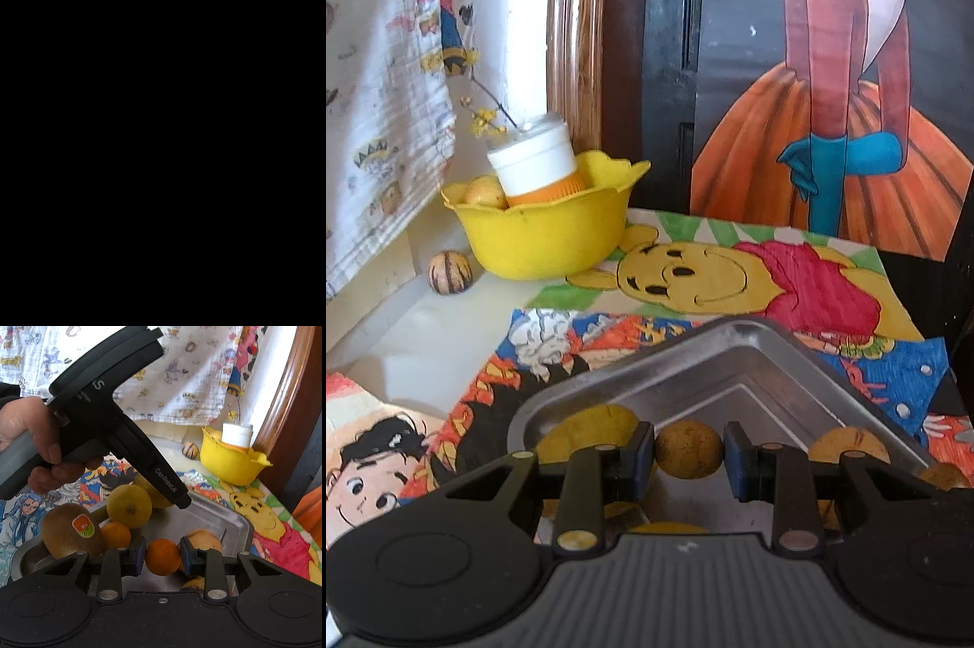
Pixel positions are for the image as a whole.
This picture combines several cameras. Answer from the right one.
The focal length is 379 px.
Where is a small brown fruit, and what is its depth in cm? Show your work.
Location: (688, 449)
Edges: (690, 419), (690, 479)
Size in the image = 479 - 419 = 60 px
Physical size ≈ 2.4 cm
Distance from the camera = focal length × physical size / size in the image = 379 × 2.4 / 60 = 15.2 cm
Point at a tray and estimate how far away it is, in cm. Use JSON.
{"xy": [737, 353], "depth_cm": 27.3}
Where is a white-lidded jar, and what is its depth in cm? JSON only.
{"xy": [533, 162], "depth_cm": 29.3}
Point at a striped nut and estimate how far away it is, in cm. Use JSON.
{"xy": [450, 272], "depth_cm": 32.5}
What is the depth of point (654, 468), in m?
0.20
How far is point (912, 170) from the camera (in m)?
0.61
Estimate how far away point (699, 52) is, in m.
0.52
